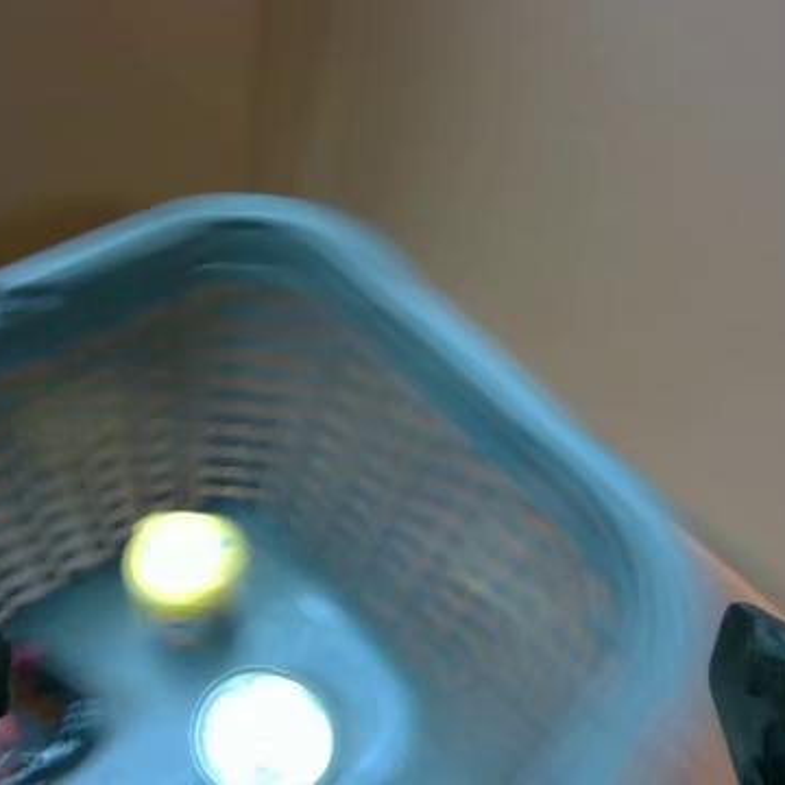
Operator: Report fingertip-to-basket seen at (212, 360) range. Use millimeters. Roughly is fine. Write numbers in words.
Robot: Two hundred eighty-six millimetres
